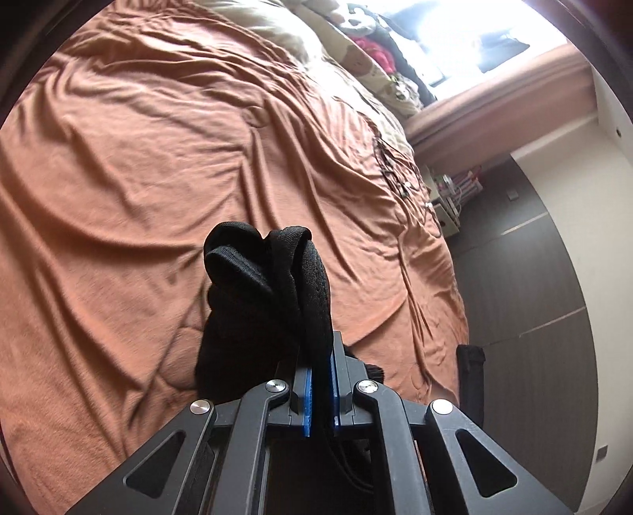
From the viewpoint of this photo, pixel column 342, row 358 is 10 cm away.
The estimated depth of pixel column 173, row 136 from the camera is 23 cm.
Measured from the camera, pixel column 495, row 269 is 134 cm away.
The range from the camera to pixel column 410, row 130 is 128 cm.
The distance between the camera and pixel column 496, row 119 comes out to 105 cm.
